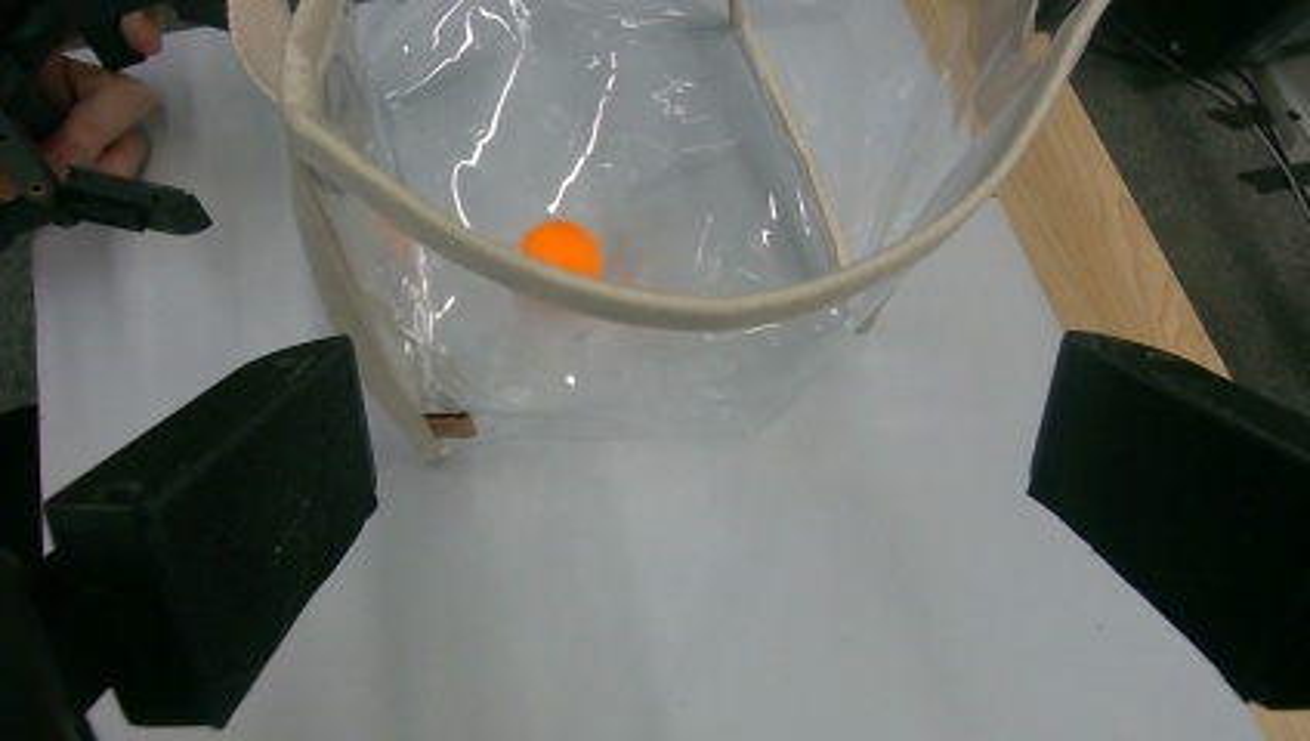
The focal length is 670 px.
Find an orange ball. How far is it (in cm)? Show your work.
Location: (560, 245)
Edge pixels: (530, 233), (600, 256)
Span in the image = sqrt((600 - 530)**2 + (256 - 233)**2) = 74 px
True span ~ 3.8 cm
Depth = focal length * true span / span in the image = 670 * 3.8 / 74 = 34.4 cm
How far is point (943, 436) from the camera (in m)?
0.333
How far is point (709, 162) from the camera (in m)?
0.371
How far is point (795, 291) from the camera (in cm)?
11.8
